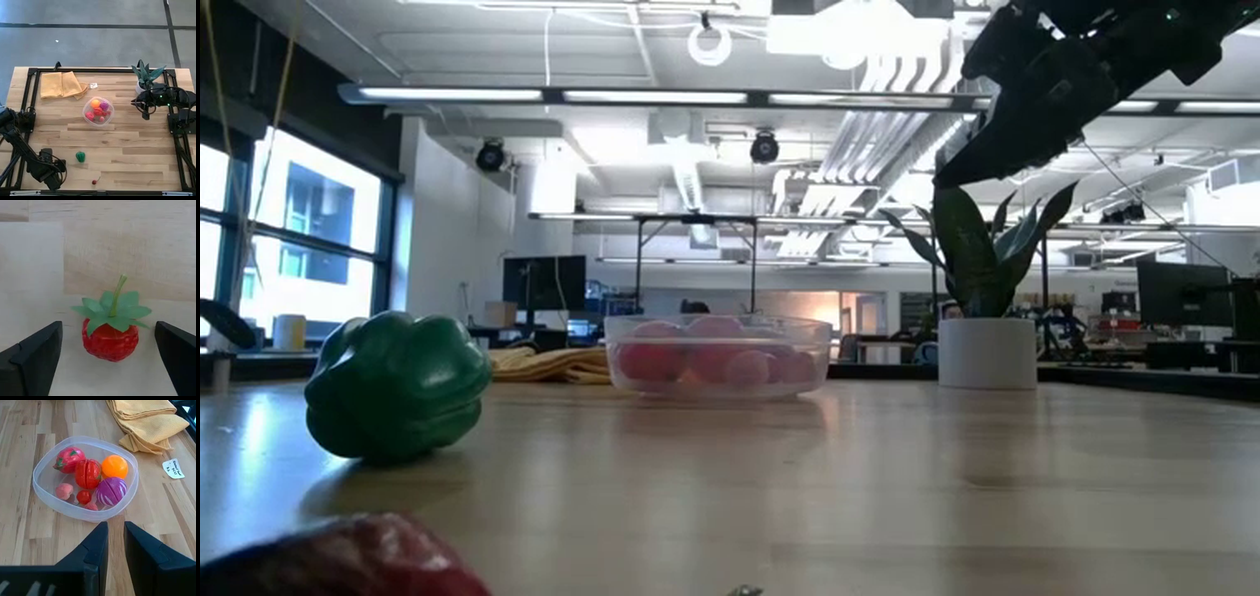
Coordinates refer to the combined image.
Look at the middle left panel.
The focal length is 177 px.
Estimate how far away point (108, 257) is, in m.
0.10
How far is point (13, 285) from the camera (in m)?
0.12
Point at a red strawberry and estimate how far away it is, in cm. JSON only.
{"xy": [110, 340], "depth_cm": 8.6}
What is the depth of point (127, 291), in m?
0.11
